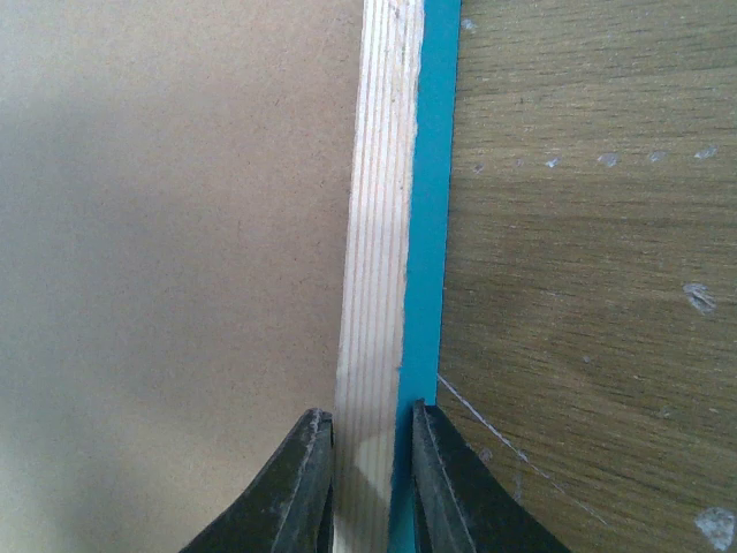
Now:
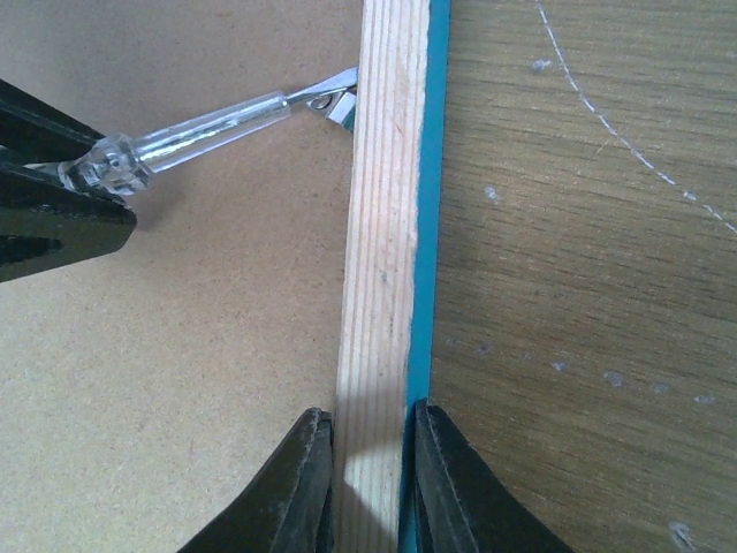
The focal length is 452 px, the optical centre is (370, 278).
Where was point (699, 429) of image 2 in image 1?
[704, 184]
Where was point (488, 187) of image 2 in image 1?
[465, 19]
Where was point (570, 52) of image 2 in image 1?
out of view
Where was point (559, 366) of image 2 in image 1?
[552, 164]
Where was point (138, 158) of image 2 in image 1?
moved
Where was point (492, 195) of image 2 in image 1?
[469, 26]
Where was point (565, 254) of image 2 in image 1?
[545, 56]
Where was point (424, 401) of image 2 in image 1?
on the gripper
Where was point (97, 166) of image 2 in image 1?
moved
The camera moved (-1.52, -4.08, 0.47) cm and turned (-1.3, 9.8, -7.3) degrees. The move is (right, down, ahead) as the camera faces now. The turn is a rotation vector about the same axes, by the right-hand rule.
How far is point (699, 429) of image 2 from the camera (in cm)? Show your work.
Match in image 1: (704, 184)
Lens distortion: small
Corrected for the turn = (704, 184) rotated by (1.3, -9.8, 7.3) degrees = (607, 218)
Parallax in y = 218 - 429 = -211 px
Pixels from centre = 218 - 278 = -60 px
Depth = (focal length · move down - pixels from centre · move ahead) / parallax = (452 · (-4.08) - (-60) · 0.47) / (-211) = (-1844.16 - (-28.2)) / (-211) = -1815.96 / (-211) = 8.6 cm
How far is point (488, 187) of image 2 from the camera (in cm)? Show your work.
Match in image 1: (465, 19)
Lens distortion: small
Corrected for the turn = (465, 19) rotated by (1.3, -9.8, 7.3) degrees = (419, 22)
Parallax in y = 22 - 187 = -165 px
Pixels from centre = 22 - 278 = -256 px
Depth = (focal length · move down - pixels from centre · move ahead) / parallax = (452 · (-4.08) - (-256) · 0.47) / (-165) = (-1844.16 - (-120.32)) / (-165) = -1723.84 / (-165) = 10.4 cm
